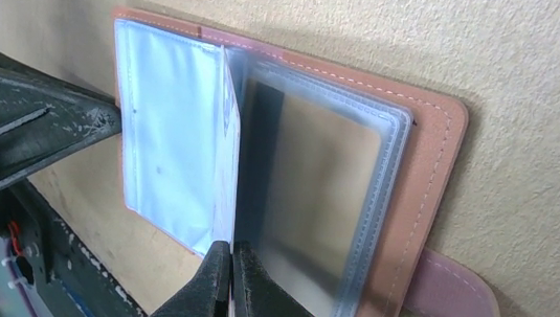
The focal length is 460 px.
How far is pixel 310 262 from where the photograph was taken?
0.509 ft

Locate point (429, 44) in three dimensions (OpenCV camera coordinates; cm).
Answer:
(3.6, -2.7, 11.7)

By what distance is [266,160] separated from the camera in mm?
159

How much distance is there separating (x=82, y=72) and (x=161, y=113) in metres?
0.097

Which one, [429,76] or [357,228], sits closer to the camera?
[429,76]

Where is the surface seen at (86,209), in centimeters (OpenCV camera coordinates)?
(-13.5, 3.5, 30.3)

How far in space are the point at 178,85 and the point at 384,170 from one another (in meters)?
0.090

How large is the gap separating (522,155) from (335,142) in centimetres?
4.9

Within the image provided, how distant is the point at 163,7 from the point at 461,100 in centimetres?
12.5

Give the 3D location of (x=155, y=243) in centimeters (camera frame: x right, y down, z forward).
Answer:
(-6.9, 4.7, 24.2)

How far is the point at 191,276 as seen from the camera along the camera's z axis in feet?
0.735

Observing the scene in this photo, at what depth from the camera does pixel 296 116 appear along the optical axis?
5.77 inches

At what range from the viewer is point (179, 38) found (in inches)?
6.81

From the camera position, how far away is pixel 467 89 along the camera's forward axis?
0.113 m

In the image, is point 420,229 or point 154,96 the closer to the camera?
point 420,229

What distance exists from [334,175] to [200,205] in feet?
0.226

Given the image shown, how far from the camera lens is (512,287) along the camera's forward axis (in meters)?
0.115

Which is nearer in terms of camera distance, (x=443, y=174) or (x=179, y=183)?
(x=443, y=174)

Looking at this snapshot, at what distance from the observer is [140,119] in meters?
0.197

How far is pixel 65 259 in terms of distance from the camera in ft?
1.152

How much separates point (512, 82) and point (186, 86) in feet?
0.365

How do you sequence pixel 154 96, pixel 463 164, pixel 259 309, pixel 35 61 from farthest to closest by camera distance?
pixel 35 61, pixel 154 96, pixel 463 164, pixel 259 309

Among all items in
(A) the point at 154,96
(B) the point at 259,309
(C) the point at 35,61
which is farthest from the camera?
(C) the point at 35,61
